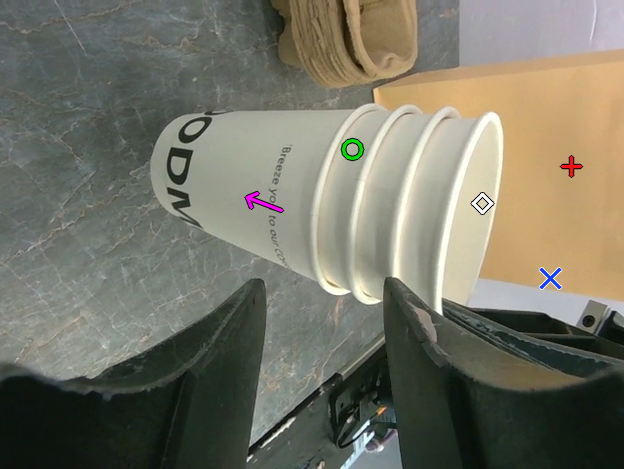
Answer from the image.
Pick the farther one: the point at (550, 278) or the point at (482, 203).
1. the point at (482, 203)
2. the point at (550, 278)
2

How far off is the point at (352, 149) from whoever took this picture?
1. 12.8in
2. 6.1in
2

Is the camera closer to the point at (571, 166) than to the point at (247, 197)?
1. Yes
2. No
2

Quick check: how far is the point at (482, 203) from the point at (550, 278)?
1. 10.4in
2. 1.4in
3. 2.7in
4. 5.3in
1

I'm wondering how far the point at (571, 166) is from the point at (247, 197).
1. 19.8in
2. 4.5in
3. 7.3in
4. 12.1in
4

